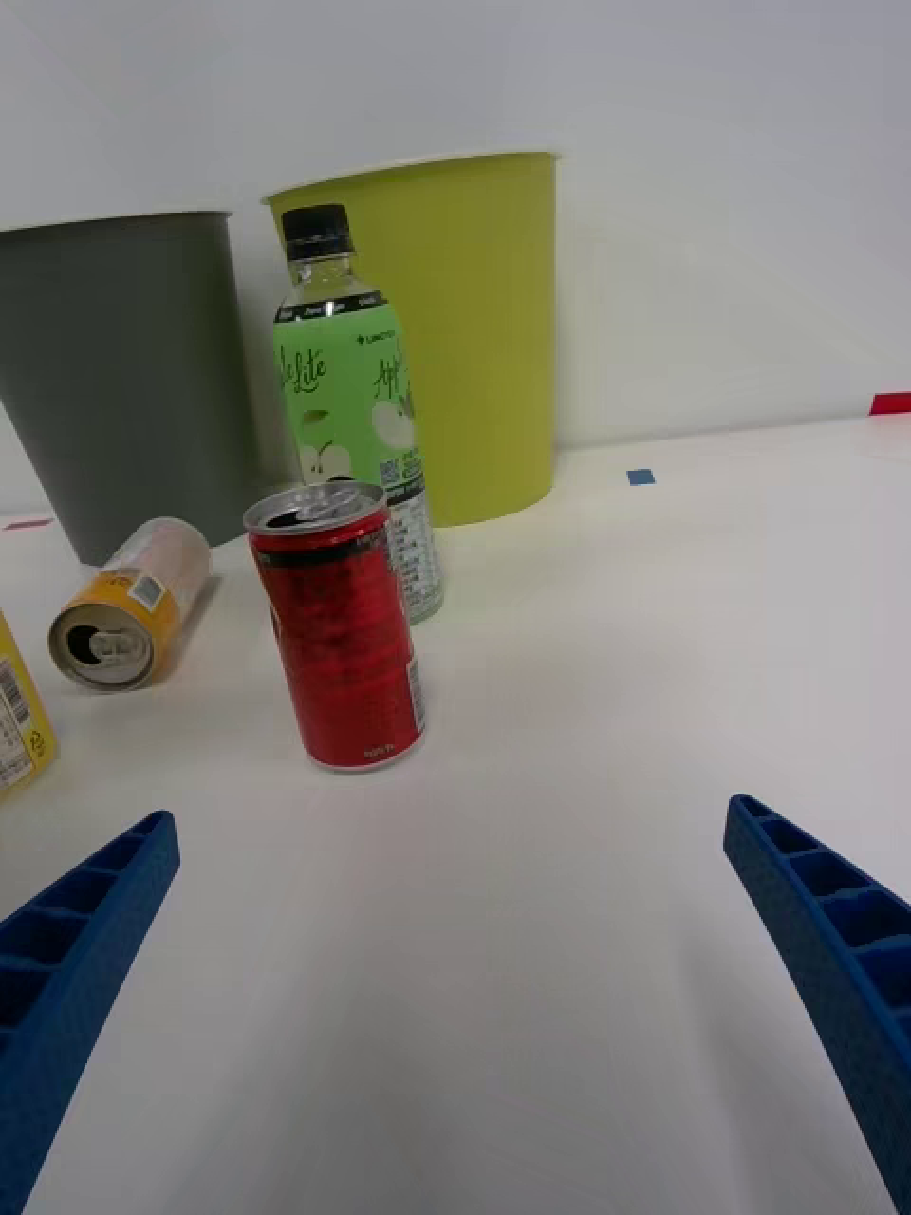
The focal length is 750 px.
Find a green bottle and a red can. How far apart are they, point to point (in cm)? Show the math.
Green bottle: pixel (340, 361), depth ≈ 33.9 cm
Red can: pixel (331, 579), depth ≈ 25.7 cm
Offset across the image ≈ 10.3 cm
Depth offset = 33.9 - 25.7 = 8.2 cm
Total distance = √(offset across the image² + depth offset²) = √(10.3² + 8.2²) = 13.2 cm
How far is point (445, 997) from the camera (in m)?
0.206
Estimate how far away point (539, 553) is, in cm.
47.8
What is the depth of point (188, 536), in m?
0.465
